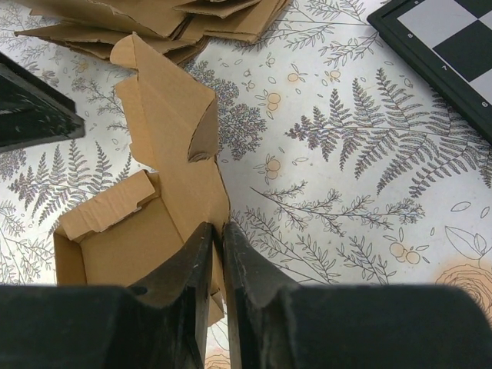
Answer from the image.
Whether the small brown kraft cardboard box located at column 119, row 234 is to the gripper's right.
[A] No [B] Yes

A

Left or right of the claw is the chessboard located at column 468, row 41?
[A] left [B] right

B

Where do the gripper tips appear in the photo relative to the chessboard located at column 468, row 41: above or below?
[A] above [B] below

B

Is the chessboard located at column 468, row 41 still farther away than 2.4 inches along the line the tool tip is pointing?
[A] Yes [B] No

A

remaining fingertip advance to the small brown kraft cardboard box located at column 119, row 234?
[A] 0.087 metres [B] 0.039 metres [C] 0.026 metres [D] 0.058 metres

D

